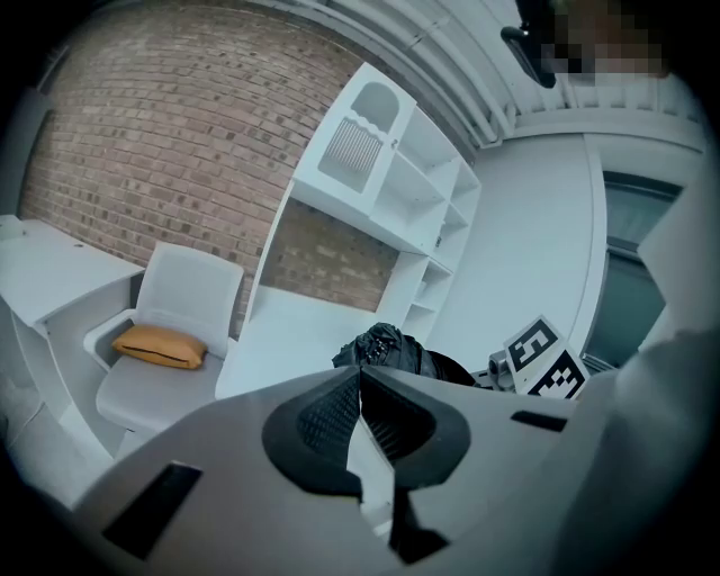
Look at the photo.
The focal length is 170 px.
What's the camera's distance to the spot at (280, 308)? 0.741 m
Depth reading at the spot at (324, 218)? 0.830 m
How far away from the viewer does the spot at (261, 336) sit? 0.482 m
From where this photo was taken, how far away is the spot at (477, 351)? 0.933 m
How far off is the spot at (437, 338) from whoever took this picture? 1.186 m
Tell me if the spot at (323, 347) is beyond 0.3 m from the camera. Yes
From where this photo was taken, how far away is the spot at (475, 223)? 1.171 m
